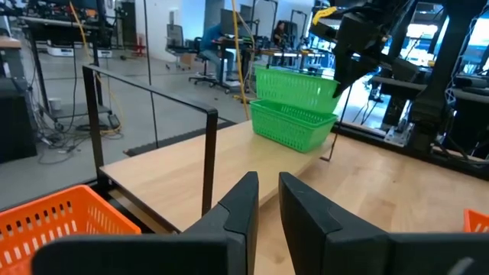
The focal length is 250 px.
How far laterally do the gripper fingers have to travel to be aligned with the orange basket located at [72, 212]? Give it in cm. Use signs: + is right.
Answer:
-20.5
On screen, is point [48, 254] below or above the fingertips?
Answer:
below
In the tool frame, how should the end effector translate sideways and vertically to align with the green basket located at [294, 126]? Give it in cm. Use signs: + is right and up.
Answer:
(7.9, -8.0)
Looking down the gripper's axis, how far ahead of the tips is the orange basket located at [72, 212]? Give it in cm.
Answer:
13.1
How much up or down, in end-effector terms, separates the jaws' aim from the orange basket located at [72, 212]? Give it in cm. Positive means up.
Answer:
-11.4
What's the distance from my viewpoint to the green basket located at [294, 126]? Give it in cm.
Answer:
46.5
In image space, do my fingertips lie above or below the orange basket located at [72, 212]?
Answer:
above
